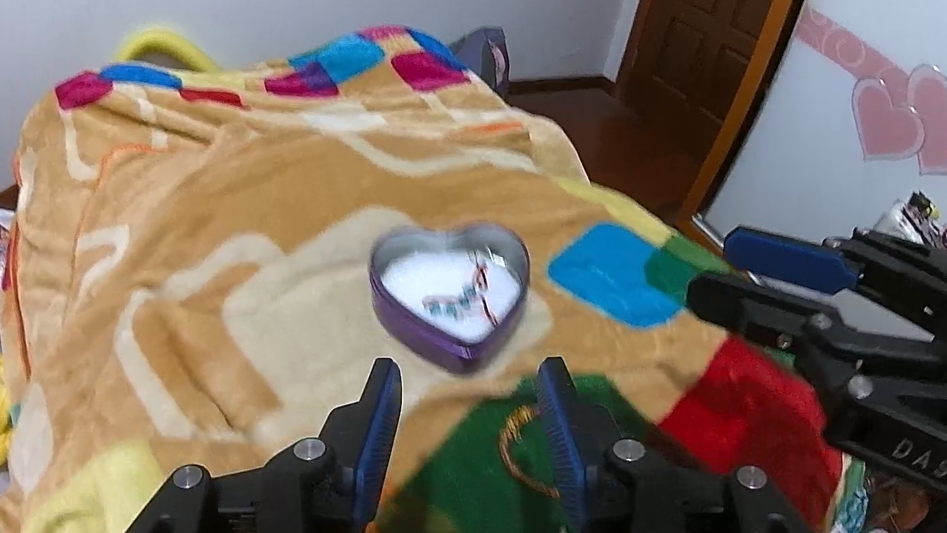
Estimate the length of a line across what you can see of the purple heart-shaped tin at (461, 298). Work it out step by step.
Actual size ~ 9.1 cm
Opposite edges: (373, 303), (527, 296)
Size in the image = sqrt((527 - 373)**2 + (303 - 296)**2) = 154 px
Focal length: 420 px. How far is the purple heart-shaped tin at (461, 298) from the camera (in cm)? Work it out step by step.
Distance = focal length * actual size / size in the image = 420 * 9.1 / 154 = 24.8 cm
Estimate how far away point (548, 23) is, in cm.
163.4
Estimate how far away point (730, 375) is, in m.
0.234
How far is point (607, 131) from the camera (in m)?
1.759
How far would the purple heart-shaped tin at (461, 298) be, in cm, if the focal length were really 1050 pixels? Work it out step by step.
Distance = focal length * actual size / size in the image = 1050 * 9.1 / 154 = 62.0 cm
